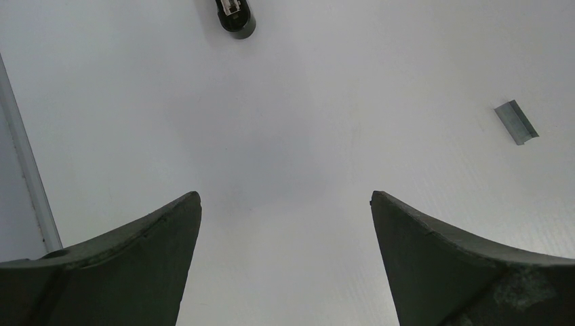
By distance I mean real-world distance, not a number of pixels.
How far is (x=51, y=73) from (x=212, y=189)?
21.4 cm

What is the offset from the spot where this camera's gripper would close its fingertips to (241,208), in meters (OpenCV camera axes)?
(-0.041, 0.021, 0.112)

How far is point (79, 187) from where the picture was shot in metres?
0.286

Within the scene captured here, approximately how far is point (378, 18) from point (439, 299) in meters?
0.241

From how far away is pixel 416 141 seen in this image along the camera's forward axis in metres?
0.243

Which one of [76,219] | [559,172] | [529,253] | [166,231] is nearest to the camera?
[529,253]

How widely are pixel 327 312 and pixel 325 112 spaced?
170 mm

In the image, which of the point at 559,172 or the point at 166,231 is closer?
the point at 166,231

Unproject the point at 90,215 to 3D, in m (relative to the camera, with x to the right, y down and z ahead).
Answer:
(-0.195, 0.049, 0.283)

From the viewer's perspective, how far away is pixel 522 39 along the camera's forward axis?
23.5 centimetres

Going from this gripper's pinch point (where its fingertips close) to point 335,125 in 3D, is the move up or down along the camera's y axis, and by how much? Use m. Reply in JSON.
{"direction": "up", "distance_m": 0.052}

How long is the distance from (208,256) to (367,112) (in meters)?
0.189

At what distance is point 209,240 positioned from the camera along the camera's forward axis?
264 millimetres

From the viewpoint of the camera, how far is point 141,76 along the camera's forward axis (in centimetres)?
28.4

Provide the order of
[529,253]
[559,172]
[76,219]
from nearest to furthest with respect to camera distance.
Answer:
1. [529,253]
2. [559,172]
3. [76,219]

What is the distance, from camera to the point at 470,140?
237mm

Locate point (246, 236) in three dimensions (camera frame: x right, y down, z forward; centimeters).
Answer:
(-3.9, 6.3, 25.9)

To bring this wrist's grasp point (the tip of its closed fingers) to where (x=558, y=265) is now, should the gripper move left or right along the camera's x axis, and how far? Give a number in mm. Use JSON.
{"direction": "right", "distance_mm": 46}

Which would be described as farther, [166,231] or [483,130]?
[483,130]

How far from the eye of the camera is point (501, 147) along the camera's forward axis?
0.233 meters

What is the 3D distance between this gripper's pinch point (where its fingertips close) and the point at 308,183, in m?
0.106

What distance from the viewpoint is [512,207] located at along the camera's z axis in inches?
9.00

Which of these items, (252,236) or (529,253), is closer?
(529,253)

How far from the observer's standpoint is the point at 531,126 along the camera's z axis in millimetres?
227

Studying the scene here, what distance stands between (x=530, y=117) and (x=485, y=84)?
4.2cm

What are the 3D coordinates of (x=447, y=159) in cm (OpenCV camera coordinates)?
(12.9, -0.5, 23.8)

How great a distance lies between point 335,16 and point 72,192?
303mm
